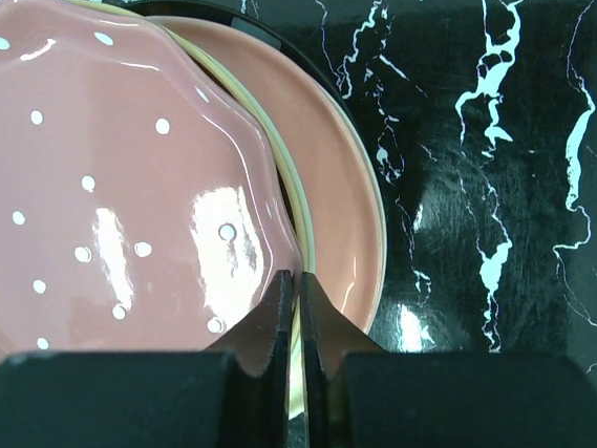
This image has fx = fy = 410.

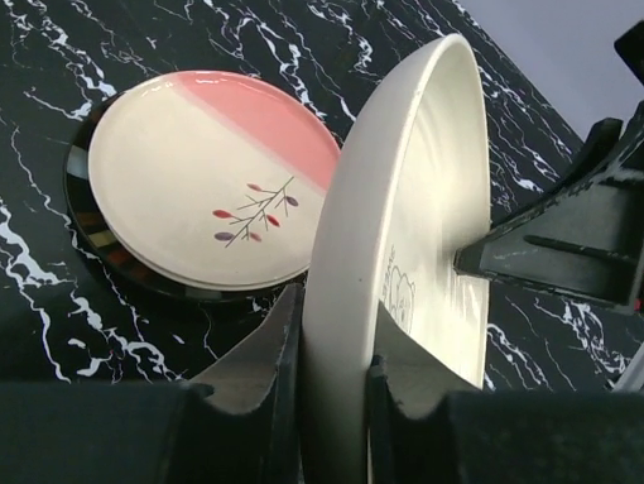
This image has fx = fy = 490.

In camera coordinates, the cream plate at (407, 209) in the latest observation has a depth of 19.8 centimeters.
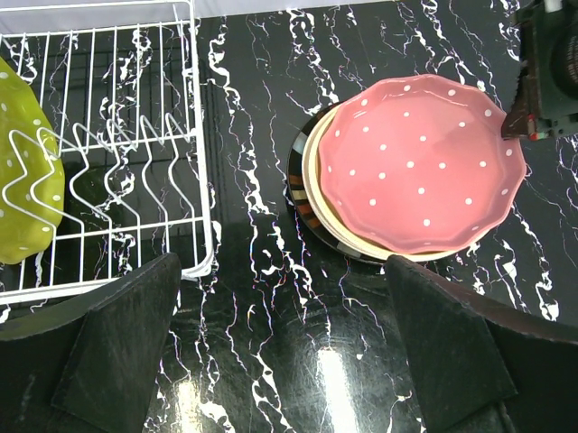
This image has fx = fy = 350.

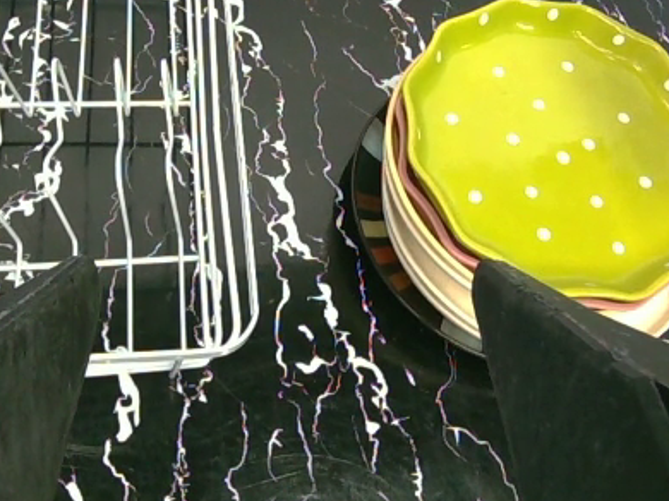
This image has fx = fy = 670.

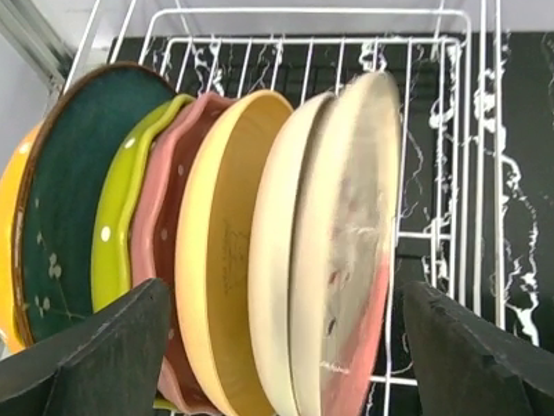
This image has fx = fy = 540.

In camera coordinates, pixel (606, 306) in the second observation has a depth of 22.4 centimeters.
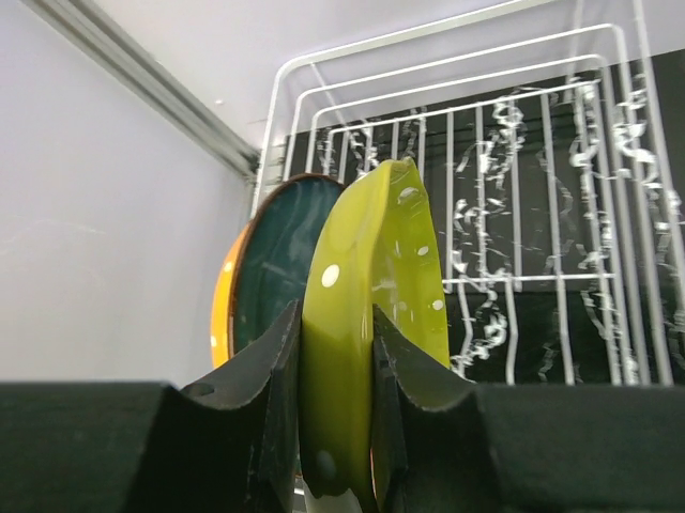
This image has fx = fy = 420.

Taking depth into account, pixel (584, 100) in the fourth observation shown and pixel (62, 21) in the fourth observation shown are 36.1 centimeters apart.
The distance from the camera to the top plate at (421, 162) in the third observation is 36.2 centimeters.
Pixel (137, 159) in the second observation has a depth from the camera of 38.2 centimeters.
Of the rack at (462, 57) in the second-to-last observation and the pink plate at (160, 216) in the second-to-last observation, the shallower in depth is the pink plate.
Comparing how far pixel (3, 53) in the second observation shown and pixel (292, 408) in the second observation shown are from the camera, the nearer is pixel (292, 408) in the second observation shown.
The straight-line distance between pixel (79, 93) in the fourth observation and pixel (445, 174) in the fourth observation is 25.4 centimeters.
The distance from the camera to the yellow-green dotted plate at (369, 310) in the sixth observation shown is 11.3 centimeters.
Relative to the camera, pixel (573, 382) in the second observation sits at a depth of 50.0 centimeters.
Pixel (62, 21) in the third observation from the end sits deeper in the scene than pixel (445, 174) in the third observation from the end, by 8.9 centimeters.
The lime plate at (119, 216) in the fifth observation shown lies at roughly 25.6 centimeters from the camera.
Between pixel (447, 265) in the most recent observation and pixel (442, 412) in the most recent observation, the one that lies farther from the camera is pixel (447, 265) in the most recent observation.
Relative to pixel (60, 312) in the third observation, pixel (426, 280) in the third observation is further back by 2.6 centimeters.
